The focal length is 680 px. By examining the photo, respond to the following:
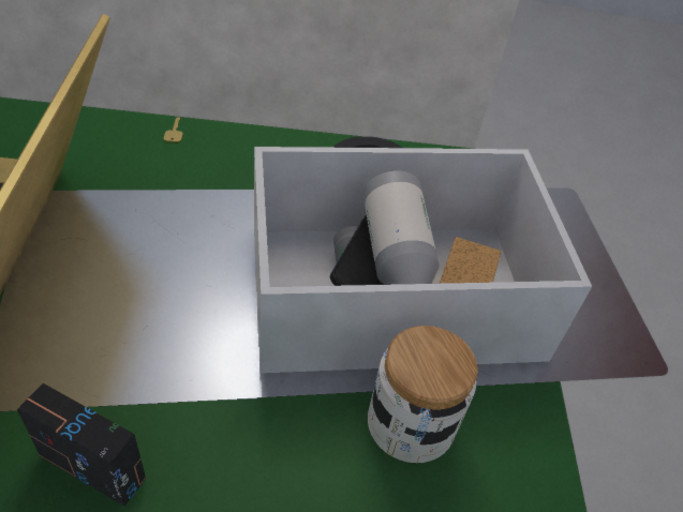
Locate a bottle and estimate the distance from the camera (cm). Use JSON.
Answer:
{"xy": [400, 229], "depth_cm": 66.4}

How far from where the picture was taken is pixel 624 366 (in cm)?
70.8

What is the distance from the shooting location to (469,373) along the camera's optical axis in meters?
0.555

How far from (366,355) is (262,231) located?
6.16 inches

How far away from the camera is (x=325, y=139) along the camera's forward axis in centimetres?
92.6

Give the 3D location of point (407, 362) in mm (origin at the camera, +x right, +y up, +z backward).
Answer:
(55, -88, -556)

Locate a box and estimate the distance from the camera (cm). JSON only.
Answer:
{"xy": [84, 443], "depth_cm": 50.9}

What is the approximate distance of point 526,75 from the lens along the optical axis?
254.1cm

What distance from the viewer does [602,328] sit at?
2.434ft

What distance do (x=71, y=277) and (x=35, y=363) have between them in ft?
0.358

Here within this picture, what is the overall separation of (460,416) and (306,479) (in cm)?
14.7

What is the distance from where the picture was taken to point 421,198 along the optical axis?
2.307ft

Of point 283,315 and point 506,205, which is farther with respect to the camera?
point 506,205

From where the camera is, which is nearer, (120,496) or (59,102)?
(120,496)

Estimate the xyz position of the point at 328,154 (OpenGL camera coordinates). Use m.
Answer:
(-0.013, 0.107, -0.716)

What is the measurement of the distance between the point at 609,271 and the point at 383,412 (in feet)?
1.249

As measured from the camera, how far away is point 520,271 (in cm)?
75.6

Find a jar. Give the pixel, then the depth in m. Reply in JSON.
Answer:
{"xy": [421, 393], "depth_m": 0.537}

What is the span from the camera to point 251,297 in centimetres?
72.4

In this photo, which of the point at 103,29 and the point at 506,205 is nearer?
the point at 103,29
